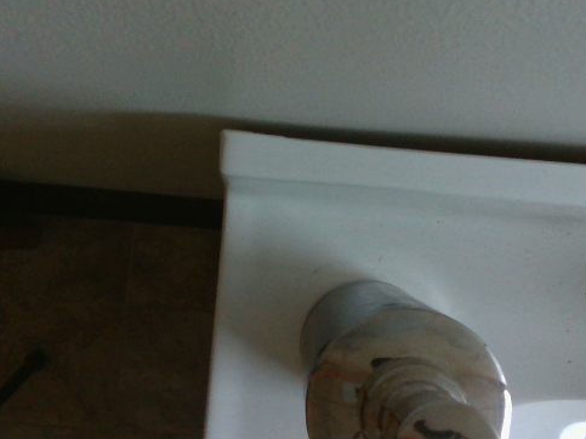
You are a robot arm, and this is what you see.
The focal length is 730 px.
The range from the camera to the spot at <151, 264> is 116.8 cm.
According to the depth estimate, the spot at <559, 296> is 36.2 cm from the camera.
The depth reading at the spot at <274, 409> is 35.6 cm.
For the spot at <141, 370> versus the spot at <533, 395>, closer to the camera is the spot at <533, 395>.
